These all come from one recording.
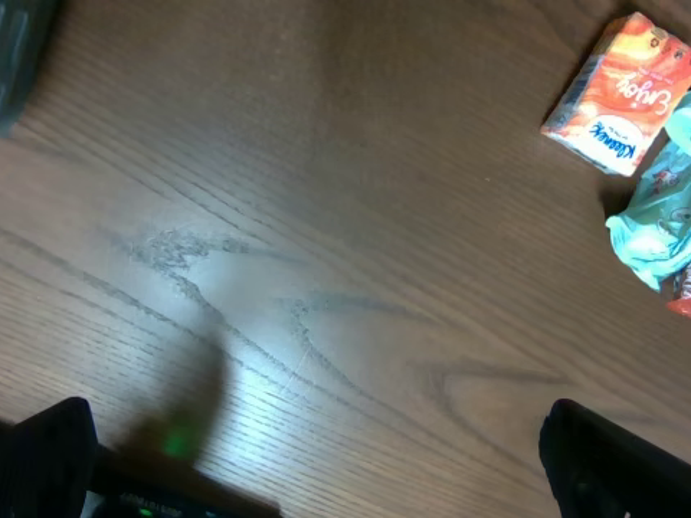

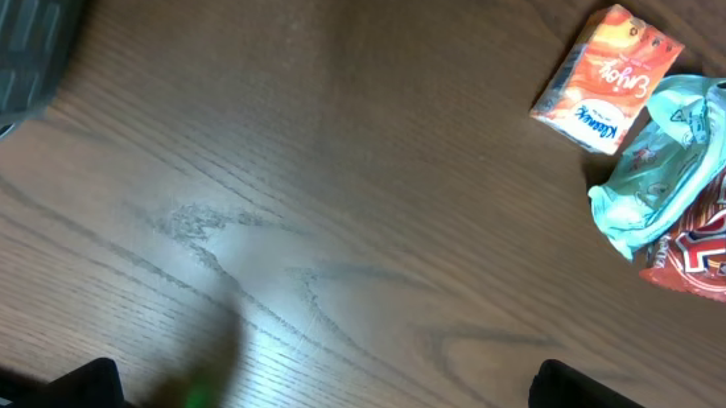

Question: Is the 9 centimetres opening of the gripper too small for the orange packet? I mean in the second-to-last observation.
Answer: no

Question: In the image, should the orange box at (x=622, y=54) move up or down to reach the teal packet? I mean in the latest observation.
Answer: down

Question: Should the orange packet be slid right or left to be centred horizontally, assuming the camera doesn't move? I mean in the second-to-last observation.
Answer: left

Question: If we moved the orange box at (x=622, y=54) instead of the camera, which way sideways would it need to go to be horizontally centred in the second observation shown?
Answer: left

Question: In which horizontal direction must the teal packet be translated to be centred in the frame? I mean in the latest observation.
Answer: left

